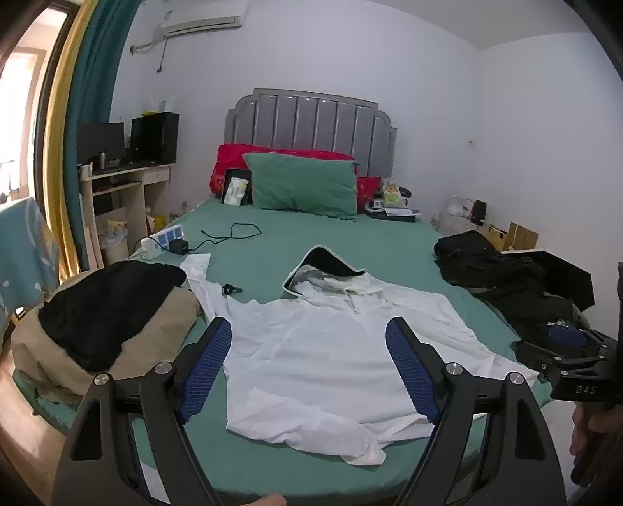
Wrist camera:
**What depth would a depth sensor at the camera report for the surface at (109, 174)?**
~1.05 metres.

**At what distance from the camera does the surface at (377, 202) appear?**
~1.59 metres.

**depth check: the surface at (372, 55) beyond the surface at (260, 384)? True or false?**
True.

